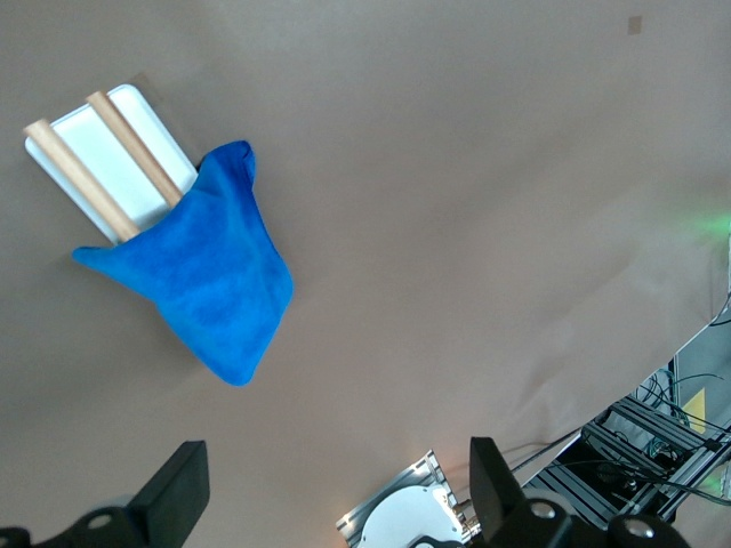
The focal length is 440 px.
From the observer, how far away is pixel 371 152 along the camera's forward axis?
52.6cm

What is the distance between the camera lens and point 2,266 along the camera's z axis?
40.0 centimetres

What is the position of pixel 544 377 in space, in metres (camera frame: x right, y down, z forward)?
(0.318, 0.178, 0.800)

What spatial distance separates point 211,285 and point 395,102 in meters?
0.31

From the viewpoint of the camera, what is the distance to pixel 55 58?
37.5 cm

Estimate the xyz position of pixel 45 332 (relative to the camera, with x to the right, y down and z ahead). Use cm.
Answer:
(-31.8, 5.3, 43.0)

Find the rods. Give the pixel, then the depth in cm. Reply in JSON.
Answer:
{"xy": [74, 171], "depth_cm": 29.3}

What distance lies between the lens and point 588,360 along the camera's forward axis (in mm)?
845

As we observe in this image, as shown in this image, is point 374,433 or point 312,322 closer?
point 312,322

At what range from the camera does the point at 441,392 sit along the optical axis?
2.281 ft

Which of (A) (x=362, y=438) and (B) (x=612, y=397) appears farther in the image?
(B) (x=612, y=397)

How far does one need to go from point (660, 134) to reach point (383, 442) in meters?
0.69

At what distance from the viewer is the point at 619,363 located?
89.7 cm

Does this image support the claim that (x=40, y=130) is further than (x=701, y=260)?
No

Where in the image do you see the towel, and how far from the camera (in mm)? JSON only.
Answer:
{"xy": [206, 281], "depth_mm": 357}

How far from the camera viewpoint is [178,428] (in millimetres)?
520

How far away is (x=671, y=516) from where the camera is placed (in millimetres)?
1238

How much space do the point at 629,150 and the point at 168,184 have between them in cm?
70.9

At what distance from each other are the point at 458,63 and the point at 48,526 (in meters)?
0.71
